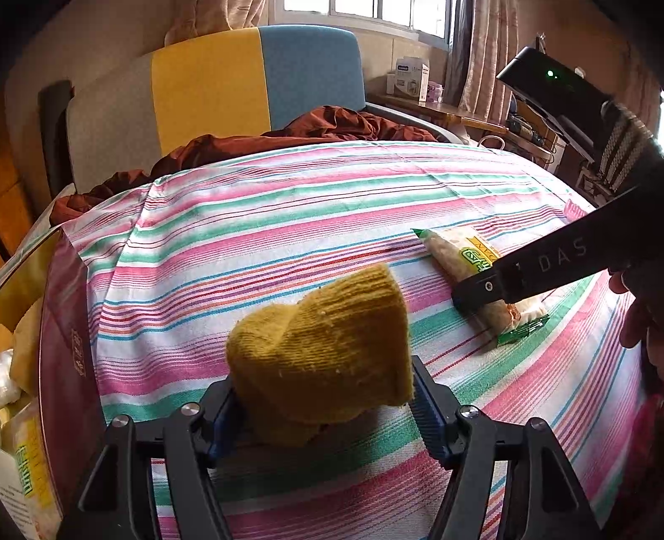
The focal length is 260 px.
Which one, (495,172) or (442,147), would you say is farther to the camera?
(442,147)

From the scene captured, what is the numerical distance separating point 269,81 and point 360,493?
957mm

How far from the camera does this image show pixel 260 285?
155 millimetres

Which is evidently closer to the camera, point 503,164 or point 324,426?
point 324,426

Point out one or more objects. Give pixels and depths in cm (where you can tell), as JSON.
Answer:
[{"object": "rolled-up yellow knit sock", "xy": [322, 354], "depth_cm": 7.3}, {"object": "dark red box", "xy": [67, 354]}]

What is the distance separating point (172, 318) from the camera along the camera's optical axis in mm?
134

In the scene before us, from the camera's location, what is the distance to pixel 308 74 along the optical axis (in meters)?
0.701

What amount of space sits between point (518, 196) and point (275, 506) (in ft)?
1.456

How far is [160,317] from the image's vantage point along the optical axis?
13.5 cm

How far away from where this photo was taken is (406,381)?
72mm

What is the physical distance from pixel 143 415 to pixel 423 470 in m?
0.138

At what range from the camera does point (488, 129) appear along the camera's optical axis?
2.800 feet

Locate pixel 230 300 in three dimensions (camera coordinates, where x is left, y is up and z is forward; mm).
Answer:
(61, -18, 145)

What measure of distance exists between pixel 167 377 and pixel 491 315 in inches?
7.41

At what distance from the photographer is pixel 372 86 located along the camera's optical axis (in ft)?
3.573

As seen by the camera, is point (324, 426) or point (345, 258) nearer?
point (324, 426)

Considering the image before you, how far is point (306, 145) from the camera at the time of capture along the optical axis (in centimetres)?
36.6

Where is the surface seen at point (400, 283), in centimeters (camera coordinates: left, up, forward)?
(-4.4, -0.9, 16.2)
